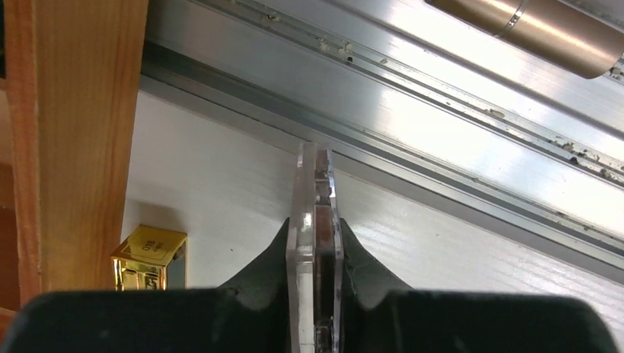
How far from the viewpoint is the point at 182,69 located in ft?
0.471

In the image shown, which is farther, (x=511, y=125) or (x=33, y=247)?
(x=511, y=125)

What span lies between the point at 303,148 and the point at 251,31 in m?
0.050

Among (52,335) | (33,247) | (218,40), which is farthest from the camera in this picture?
(218,40)

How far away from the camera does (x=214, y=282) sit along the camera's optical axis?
172 millimetres

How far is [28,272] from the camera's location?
11.1 cm

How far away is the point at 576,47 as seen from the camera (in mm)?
134

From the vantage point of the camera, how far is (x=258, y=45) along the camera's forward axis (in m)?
0.142

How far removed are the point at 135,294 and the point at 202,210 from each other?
125mm

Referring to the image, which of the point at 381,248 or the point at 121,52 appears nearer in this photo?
the point at 121,52

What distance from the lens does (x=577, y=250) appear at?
6.26 inches

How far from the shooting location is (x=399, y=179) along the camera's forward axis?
15.1 cm

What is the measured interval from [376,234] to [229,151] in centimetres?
7.2

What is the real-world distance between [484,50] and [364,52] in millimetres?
48

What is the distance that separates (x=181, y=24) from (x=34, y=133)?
0.236 feet

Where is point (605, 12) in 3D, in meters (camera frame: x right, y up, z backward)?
(0.116, 0.065, -0.137)

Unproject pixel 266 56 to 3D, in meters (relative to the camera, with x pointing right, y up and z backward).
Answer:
(-0.018, 0.048, -0.143)

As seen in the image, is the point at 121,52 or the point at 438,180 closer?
the point at 121,52

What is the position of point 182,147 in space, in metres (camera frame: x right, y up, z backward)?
(-0.052, 0.012, -0.144)

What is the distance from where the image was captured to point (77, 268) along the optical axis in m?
0.132

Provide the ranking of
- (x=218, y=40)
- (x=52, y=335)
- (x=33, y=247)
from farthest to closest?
(x=218, y=40), (x=33, y=247), (x=52, y=335)

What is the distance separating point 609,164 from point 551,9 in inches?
2.90

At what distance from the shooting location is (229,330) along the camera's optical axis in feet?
0.132
